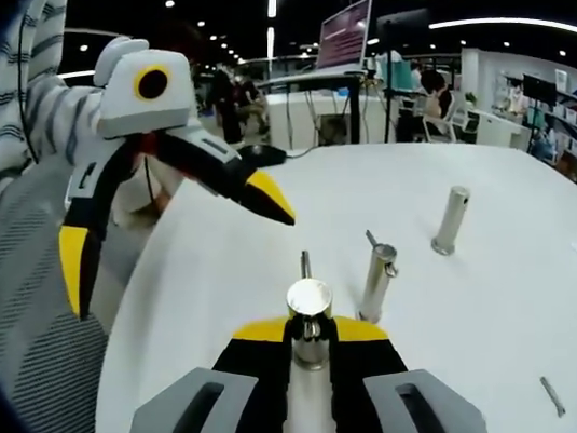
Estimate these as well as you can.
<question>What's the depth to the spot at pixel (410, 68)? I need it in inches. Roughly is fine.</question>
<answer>Along the camera's viewing axis, the spot at pixel (410, 68) is 51 inches out.</answer>
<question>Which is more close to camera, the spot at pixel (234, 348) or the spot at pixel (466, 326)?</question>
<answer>Of the spot at pixel (234, 348) and the spot at pixel (466, 326), the one in front from the camera's view is the spot at pixel (234, 348).</answer>
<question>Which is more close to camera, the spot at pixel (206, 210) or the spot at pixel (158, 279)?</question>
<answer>Between the spot at pixel (206, 210) and the spot at pixel (158, 279), the one closer to the camera is the spot at pixel (158, 279).</answer>
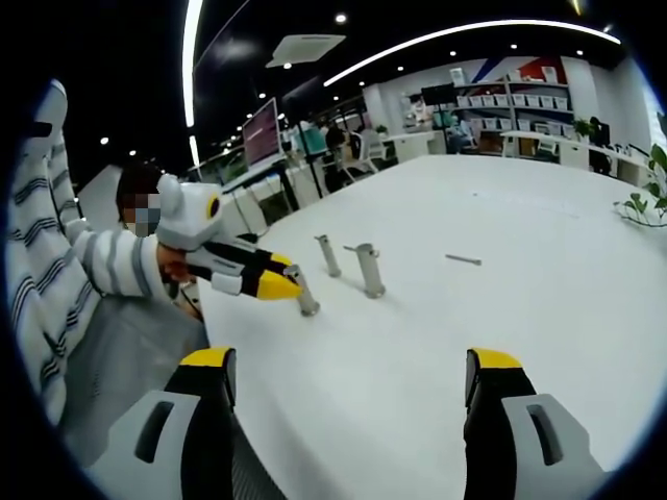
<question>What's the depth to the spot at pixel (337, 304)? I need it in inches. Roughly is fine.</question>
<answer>Along the camera's viewing axis, the spot at pixel (337, 304) is 11 inches out.</answer>
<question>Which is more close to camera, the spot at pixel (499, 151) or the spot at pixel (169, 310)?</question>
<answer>Of the spot at pixel (499, 151) and the spot at pixel (169, 310), the one in front from the camera's view is the spot at pixel (169, 310).</answer>
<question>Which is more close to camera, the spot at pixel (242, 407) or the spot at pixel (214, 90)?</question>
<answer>Between the spot at pixel (242, 407) and the spot at pixel (214, 90), the one closer to the camera is the spot at pixel (242, 407).</answer>
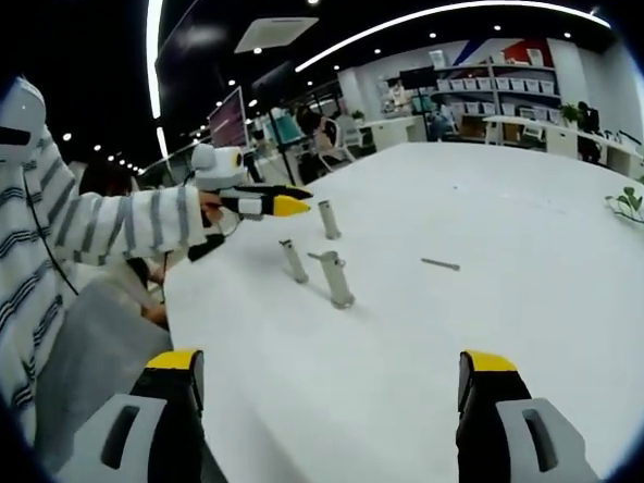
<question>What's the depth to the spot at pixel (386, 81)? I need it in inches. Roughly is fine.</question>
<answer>Along the camera's viewing axis, the spot at pixel (386, 81) is 178 inches out.</answer>
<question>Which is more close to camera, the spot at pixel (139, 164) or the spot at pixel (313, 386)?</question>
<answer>Of the spot at pixel (139, 164) and the spot at pixel (313, 386), the one in front from the camera's view is the spot at pixel (313, 386).</answer>
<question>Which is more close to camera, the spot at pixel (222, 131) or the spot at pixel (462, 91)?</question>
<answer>Between the spot at pixel (222, 131) and the spot at pixel (462, 91), the one closer to the camera is the spot at pixel (222, 131).</answer>
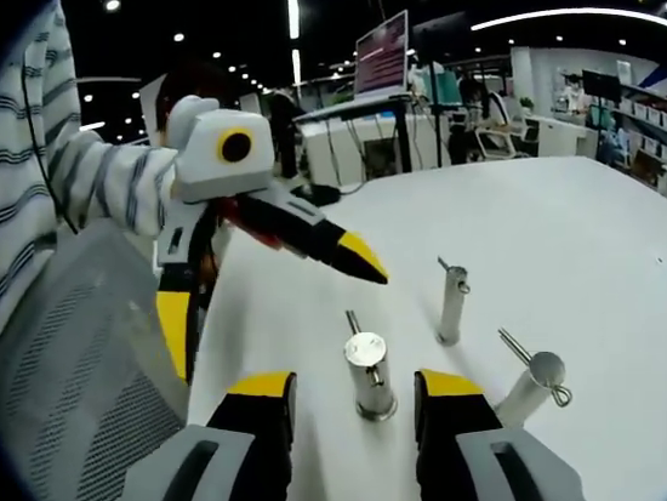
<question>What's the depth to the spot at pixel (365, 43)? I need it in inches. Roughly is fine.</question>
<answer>Along the camera's viewing axis, the spot at pixel (365, 43) is 25 inches out.</answer>
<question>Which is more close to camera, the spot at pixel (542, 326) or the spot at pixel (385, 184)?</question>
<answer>Of the spot at pixel (542, 326) and the spot at pixel (385, 184), the one in front from the camera's view is the spot at pixel (542, 326).</answer>
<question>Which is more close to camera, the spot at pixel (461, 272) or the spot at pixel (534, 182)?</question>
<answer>Between the spot at pixel (461, 272) and the spot at pixel (534, 182), the one closer to the camera is the spot at pixel (461, 272).</answer>
